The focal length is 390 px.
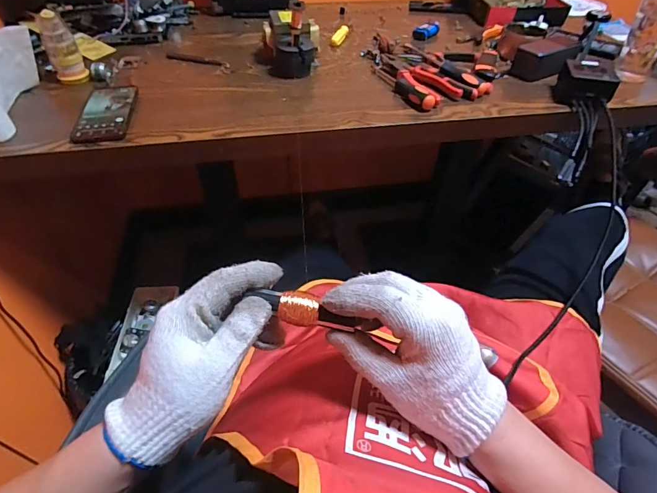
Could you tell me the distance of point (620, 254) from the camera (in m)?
0.74

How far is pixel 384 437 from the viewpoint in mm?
283

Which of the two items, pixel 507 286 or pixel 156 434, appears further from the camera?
pixel 507 286

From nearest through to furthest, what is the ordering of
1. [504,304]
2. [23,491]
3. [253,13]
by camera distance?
1. [23,491]
2. [504,304]
3. [253,13]

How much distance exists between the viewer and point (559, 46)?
72.0cm

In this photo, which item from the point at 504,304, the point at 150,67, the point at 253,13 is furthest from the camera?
the point at 253,13

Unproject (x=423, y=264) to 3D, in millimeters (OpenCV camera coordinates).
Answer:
(316, 62, 1299)

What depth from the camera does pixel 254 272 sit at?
301 mm

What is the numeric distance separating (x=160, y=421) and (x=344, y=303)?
0.500 feet

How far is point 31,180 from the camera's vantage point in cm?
71.0

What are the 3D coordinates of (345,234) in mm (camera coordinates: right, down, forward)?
(57, -39, 1313)

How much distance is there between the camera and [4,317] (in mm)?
672

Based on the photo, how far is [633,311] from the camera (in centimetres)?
75.8

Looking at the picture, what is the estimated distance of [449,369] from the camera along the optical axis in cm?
26.4

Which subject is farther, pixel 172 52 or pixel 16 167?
pixel 172 52

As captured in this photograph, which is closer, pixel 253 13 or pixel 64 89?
pixel 64 89

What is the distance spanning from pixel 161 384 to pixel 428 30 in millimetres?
861

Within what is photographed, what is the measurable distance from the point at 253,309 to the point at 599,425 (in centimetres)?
45.8

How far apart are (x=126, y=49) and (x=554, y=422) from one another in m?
0.93

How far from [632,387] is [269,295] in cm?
66.3

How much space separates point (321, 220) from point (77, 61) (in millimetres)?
806

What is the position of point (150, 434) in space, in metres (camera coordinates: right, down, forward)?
(-0.124, 0.130, 0.264)

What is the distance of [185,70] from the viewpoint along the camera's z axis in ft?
2.33
